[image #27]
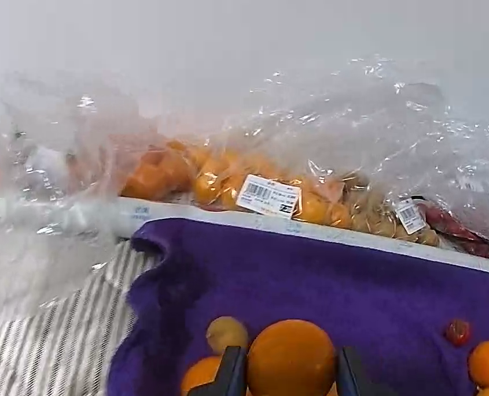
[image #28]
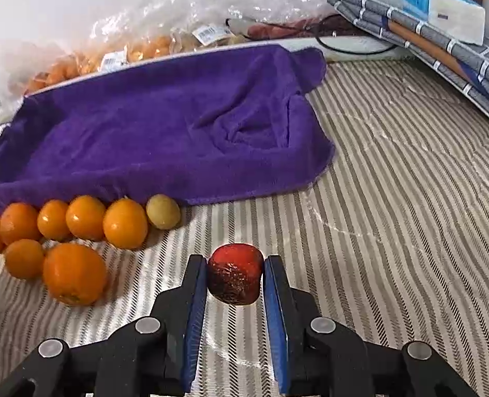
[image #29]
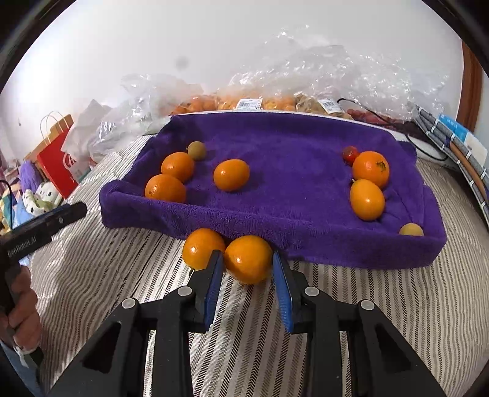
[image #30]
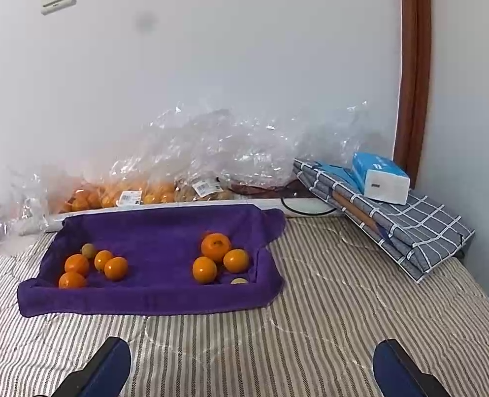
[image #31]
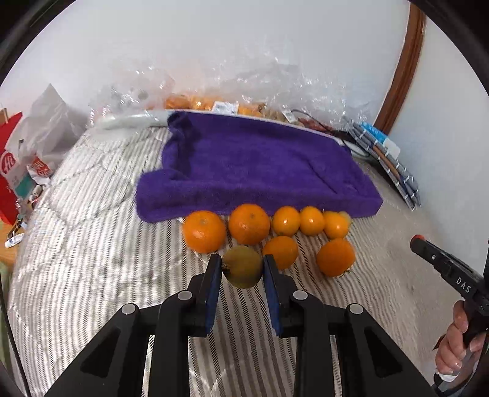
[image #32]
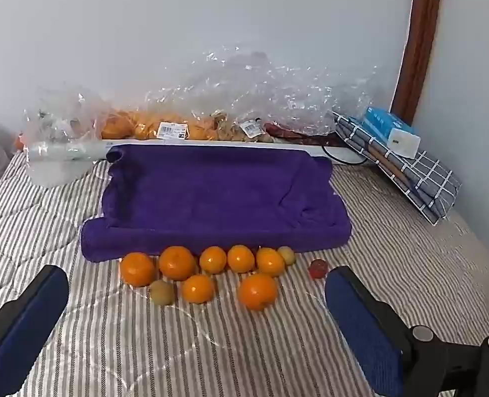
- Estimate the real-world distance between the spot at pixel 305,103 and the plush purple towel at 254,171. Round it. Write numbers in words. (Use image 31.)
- thirteen inches
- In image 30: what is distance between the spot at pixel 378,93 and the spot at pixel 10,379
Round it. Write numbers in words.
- thirty-four inches
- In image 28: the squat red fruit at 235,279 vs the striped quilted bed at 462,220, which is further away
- the striped quilted bed
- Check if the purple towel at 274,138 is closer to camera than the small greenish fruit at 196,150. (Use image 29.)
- nope
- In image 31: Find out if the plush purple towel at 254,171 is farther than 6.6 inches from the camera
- yep
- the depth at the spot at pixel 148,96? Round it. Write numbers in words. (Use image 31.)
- ten inches
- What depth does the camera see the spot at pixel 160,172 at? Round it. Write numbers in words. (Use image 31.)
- seven inches
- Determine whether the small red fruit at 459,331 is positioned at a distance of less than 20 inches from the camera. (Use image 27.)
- yep
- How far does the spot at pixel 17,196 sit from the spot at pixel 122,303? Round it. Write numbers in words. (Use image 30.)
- fifteen inches
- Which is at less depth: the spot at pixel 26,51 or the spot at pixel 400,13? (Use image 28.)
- the spot at pixel 400,13
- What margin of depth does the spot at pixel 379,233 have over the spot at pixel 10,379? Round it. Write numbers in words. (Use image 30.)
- eight inches
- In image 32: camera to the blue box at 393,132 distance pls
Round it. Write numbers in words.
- twenty-four inches
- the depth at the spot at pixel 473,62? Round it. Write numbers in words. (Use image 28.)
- nine inches
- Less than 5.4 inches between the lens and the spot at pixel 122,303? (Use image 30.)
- nope
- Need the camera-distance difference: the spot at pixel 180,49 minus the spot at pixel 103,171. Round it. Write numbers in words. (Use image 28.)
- seven inches
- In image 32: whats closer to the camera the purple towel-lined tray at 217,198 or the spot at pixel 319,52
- the purple towel-lined tray at 217,198
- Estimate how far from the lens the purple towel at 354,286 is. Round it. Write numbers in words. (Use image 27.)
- eleven inches
